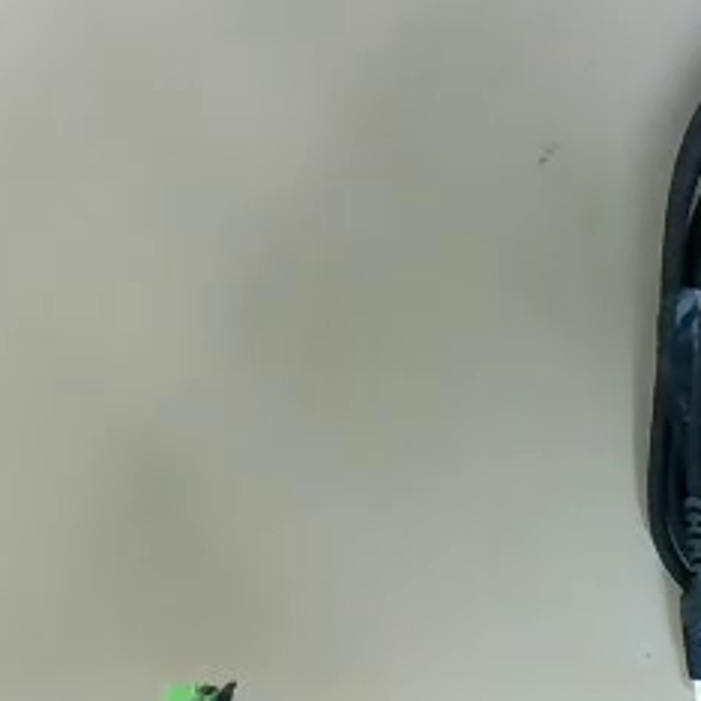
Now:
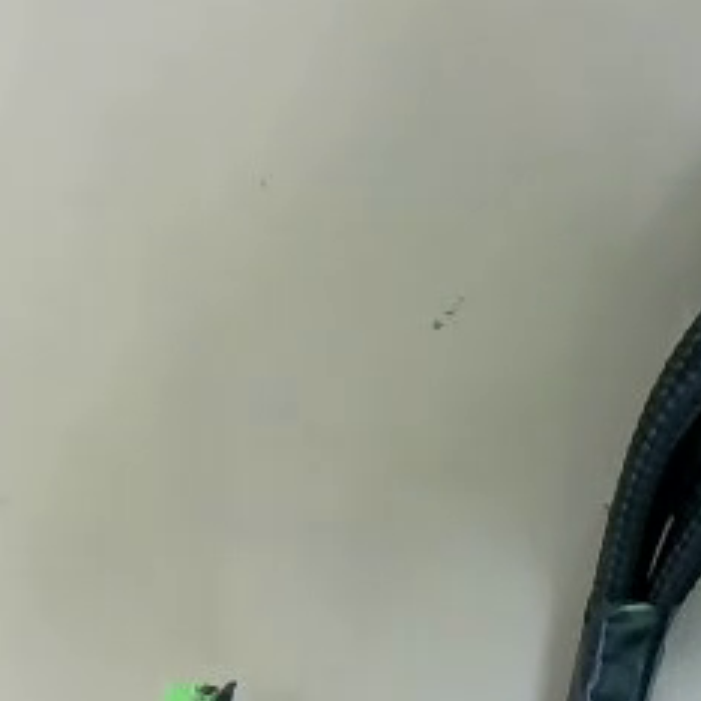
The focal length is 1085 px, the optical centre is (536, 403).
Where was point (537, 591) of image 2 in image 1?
[625, 326]
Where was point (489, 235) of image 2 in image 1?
[568, 96]
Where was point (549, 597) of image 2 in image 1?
[633, 329]
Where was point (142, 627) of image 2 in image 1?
[358, 389]
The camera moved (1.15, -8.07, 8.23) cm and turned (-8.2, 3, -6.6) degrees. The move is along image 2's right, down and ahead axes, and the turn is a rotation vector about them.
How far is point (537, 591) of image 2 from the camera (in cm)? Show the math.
Same point in image 1: (625, 326)
Lens distortion: small
Without the rotation = (625, 326) rotated by (8.2, -3, 6.6) degrees = (587, 176)
Disparity in y = 176 − 591 = -415 px
Pixels from centre = 176 − 403 = -227 px
Depth = (focal length × move down − pixels from centre × move ahead) / disparity = (1085 × (-8.07) − (-227) × 8.23) / (-415) = (-8755.95 − (-1868.21)) / (-415) = -6887.74 / (-415) = 16.6 cm
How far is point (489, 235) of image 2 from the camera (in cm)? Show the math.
Same point in image 1: (568, 96)
Lens distortion: too large to triangulate
Depth ≈ 14.9 cm
